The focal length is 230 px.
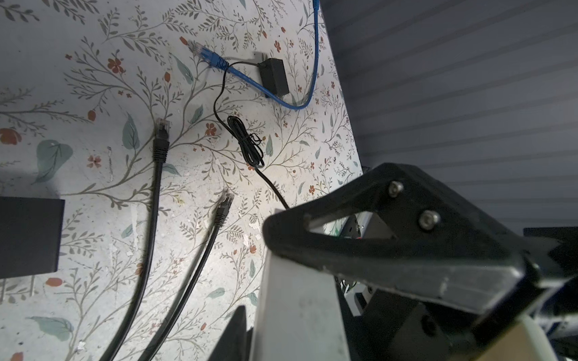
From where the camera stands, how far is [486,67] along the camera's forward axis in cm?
49.8

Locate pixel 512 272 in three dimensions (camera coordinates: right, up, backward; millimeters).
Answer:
(66, -26, -69)

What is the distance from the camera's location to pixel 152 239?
21.8 cm

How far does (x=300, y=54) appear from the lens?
45.7 cm

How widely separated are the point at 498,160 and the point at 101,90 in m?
0.758

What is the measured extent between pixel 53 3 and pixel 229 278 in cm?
29.9

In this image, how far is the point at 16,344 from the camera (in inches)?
5.94

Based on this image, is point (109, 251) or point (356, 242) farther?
point (109, 251)

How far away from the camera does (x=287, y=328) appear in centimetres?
6.0

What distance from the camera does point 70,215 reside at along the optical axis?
179 mm

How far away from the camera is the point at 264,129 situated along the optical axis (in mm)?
363

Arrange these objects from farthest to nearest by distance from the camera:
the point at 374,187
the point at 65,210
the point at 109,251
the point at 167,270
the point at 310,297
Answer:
the point at 167,270 > the point at 109,251 > the point at 65,210 > the point at 374,187 > the point at 310,297

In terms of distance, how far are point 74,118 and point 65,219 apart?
7.8 cm

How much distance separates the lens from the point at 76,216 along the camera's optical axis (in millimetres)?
181

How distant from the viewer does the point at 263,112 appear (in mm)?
365

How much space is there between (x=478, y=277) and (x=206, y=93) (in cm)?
29.8

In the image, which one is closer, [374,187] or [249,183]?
[374,187]

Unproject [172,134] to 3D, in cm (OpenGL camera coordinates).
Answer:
(-12.9, 4.7, -24.8)

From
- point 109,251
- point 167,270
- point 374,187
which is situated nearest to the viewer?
point 374,187

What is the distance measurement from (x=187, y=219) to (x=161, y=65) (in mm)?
159

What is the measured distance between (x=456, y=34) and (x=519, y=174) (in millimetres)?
338

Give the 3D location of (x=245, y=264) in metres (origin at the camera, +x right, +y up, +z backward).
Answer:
(-0.062, -0.111, -0.315)

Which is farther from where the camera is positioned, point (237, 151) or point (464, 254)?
point (237, 151)
